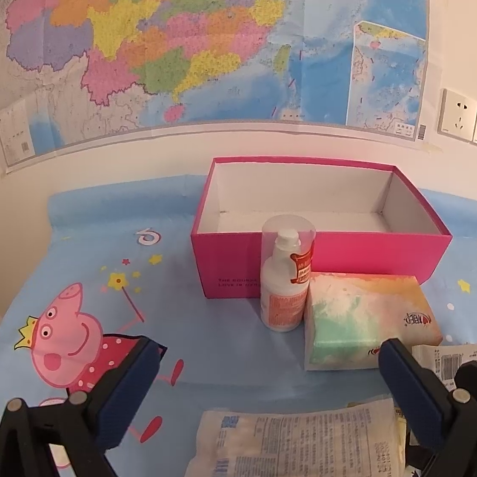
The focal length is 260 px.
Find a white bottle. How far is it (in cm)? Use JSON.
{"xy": [284, 277], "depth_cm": 21.1}
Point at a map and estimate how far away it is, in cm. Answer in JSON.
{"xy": [258, 75], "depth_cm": 31.0}
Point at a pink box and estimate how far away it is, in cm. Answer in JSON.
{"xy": [374, 223], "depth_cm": 40.3}
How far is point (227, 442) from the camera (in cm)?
15.5
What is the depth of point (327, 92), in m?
0.326
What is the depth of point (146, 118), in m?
0.346
